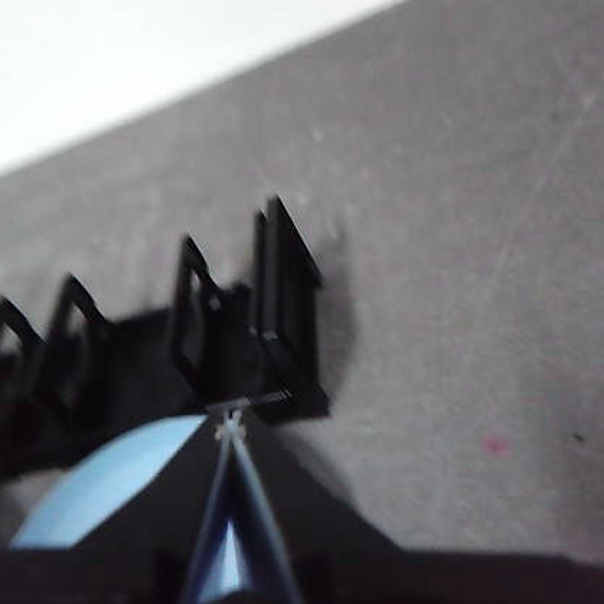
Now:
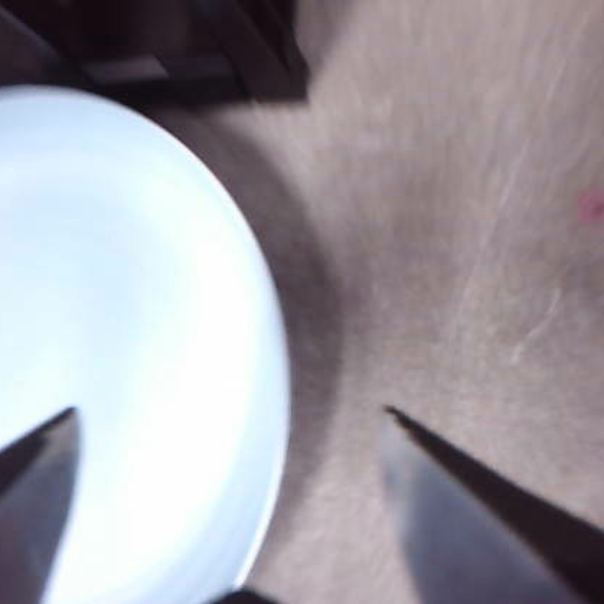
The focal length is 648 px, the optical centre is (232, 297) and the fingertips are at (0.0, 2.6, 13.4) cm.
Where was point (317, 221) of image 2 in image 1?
[343, 475]
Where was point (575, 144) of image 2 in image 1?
[475, 418]
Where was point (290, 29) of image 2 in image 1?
[316, 378]
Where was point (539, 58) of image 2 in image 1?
[447, 380]
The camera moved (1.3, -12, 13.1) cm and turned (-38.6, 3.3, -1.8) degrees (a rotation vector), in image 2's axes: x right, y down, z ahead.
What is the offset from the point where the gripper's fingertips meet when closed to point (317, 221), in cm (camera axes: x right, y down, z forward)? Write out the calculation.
Match in image 1: (343, 475)
Lens distortion: small
Without the rotation = (343, 475) rotated by (38.6, -3.3, 1.8) degrees = (309, 22)
Disparity in y = 22 − 221 = -199 px
Pixels from centre = 22 − 297 = -275 px
Depth = (focal length × move down − pixels from centre × move ahead) ÷ disparity = (648 × (-12) − (-275) × 13.1) ÷ (-199) = (-7776 − (-3602.5)) ÷ (-199) = -4173.5 ÷ (-199) = 21.0 cm
Right of the camera = (x − centre x) × depth ÷ focal length = (317 − 232) × 21.0 ÷ 648 = 2.8 cm
Down from the camera = (y − centre y) × depth ÷ focal length = (221 − 297) × 21.0 ÷ 648 = -2.5 cm
From the fingertips = (right, down, depth) − fingertips = (2.8, -2.5, 21.0) − (0.0, 2.6, 13.4) = (2.8, -5.1, 7.6) cm
Between the fingers? no
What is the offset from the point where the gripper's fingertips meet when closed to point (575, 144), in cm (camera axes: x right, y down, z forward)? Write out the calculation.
Match in image 1: (475, 418)
Lens distortion: small
Without the rotation = (475, 418) rotated by (38.6, -3.3, 1.8) degrees = (459, -37)
Disparity in y = -37 − 144 = -181 px
Pixels from centre = -37 − 297 = -334 px
Depth = (focal length × move down − pixels from centre × move ahead) ÷ disparity = (648 × (-12) − (-334) × 13.1) ÷ (-181) = (-7776 − (-4375.4)) ÷ (-181) = -3400.6 ÷ (-181) = 18.8 cm
Right of the camera = (x − centre x) × depth ÷ focal length = (575 − 232) × 18.8 ÷ 648 = 10.0 cm
Down from the camera = (y − centre y) × depth ÷ focal length = (144 − 297) × 18.8 ÷ 648 = -4.4 cm
From the fingertips = (right, down, depth) − fingertips = (10.0, -4.4, 18.8) − (0.0, 2.6, 13.4) = (10.0, -7.0, 5.4) cm
Between the fingers? no
